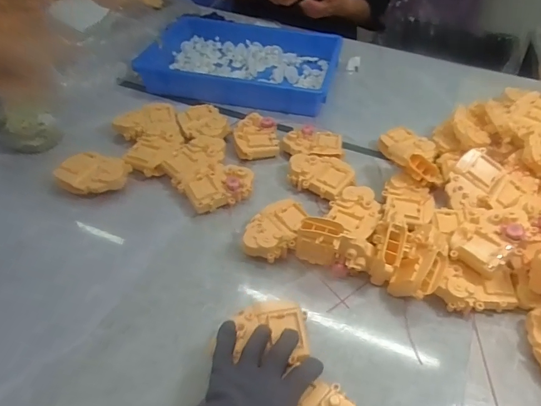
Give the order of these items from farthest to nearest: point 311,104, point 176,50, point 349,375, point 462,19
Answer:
point 462,19 > point 176,50 > point 311,104 > point 349,375

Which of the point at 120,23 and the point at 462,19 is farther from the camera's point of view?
the point at 462,19

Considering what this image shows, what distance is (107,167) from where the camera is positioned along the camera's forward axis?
0.642 metres

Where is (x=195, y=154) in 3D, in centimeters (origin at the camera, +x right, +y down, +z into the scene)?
(-11.0, -7.5, 64.7)

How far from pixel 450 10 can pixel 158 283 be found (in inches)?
63.93

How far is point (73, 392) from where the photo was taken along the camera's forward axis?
43.5cm

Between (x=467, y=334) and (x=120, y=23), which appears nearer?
(x=467, y=334)

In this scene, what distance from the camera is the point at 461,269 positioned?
0.460 meters

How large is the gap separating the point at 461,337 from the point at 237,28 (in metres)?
0.826

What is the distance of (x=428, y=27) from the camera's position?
1.288 metres

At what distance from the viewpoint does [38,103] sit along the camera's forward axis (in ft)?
2.293

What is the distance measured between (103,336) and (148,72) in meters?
0.547

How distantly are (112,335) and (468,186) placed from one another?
50.3 centimetres

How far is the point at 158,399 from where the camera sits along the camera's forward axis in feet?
1.389

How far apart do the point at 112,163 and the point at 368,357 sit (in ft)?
1.525

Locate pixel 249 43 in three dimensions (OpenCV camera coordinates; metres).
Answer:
(-0.042, -0.361, 0.933)

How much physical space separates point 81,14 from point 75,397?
684mm

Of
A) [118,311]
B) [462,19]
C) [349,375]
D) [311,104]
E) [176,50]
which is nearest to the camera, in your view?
[349,375]

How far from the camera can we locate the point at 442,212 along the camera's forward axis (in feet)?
1.730

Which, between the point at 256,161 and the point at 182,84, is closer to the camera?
the point at 256,161

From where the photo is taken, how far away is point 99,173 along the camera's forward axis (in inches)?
24.97

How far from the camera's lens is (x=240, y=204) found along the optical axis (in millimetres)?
607

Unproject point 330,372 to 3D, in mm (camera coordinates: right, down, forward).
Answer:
(66, 182, 420)
